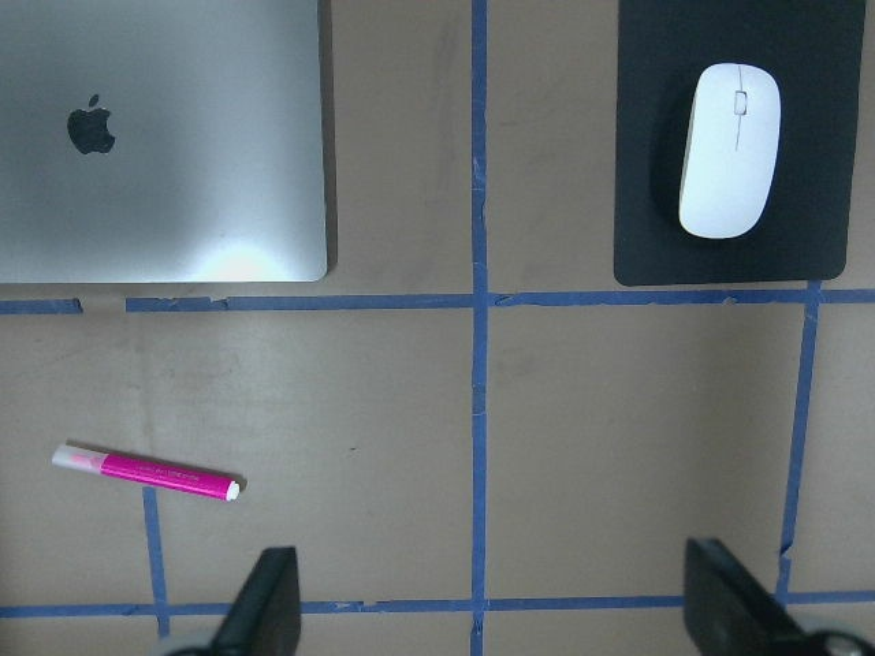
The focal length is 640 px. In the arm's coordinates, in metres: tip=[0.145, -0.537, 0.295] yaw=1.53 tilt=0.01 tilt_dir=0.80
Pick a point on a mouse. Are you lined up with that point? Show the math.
Mouse: pixel (730, 152)
Going straight down, the gripper lands at: (454, 358)
Offset right in the picture: about 0.182 m
Offset up in the picture: about 0.136 m
Picture right, in the arm's axes = (cos(yaw), sin(yaw)) = (cos(1.53), sin(1.53)) = (0.041, 0.999)
Picture up, in the arm's axes = (-sin(yaw), cos(yaw)) = (-0.999, 0.041)
Move = offset right * picture right + offset up * picture up = 0.182 * (0.041, 0.999) + 0.136 * (-0.999, 0.041) = (-0.128, 0.187) m
New position = tip + move = (0.145, -0.537) + (-0.128, 0.187) = (0.017, -0.350) m
Length of the move = sqrt((-0.128)^2 + 0.187^2) = 0.227 m
Lined up (within 0.02 m)? 0.227 >= 0.02, so no
